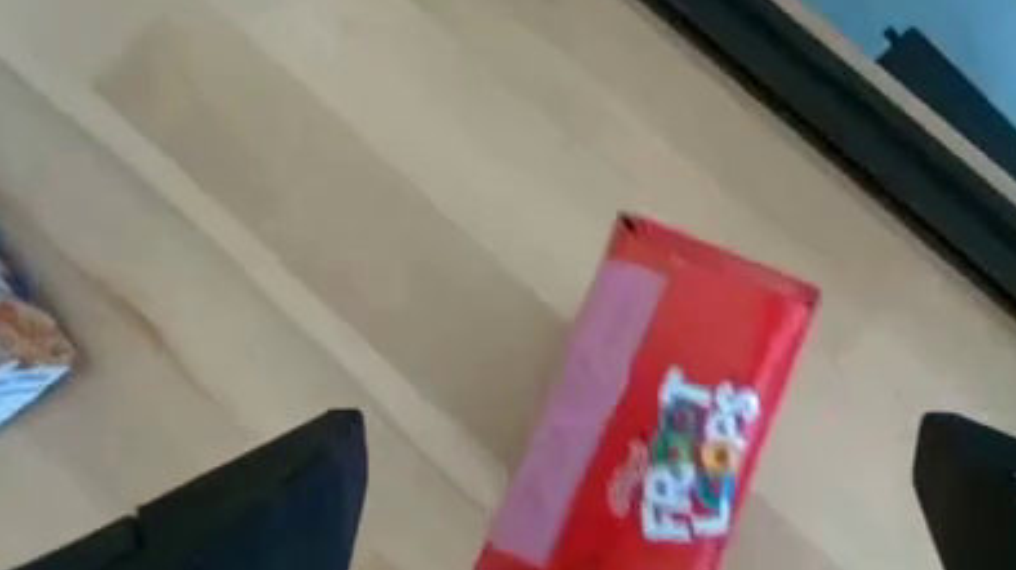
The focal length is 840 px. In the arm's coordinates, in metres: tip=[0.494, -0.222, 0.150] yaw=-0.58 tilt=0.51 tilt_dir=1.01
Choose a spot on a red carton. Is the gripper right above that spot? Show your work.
Red carton: pixel (602, 558)
Going straight down, the gripper lands at: (633, 446)
Error right in the picture: about -0.005 m
Error up in the picture: about -0.019 m
Picture right, in the arm's axes = (cos(yaw), sin(yaw)) = (cos(-0.58), sin(-0.58)) = (0.836, -0.548)
Picture up, in the arm's axes = (-sin(yaw), cos(yaw)) = (0.548, 0.836)
Move = error right * picture right + error up * picture up = -0.005 * (0.836, -0.548) + (-0.019) * (0.548, 0.836) = (-0.015, -0.013) m
Goal = tip + move = (0.494, -0.222) + (-0.015, -0.013) = (0.479, -0.235) m
Length of the move = sqrt((-0.015)^2 + (-0.013)^2) = 0.01985 m
Lined up (within 0.02 m)? 0.01985 < 0.02, so yes
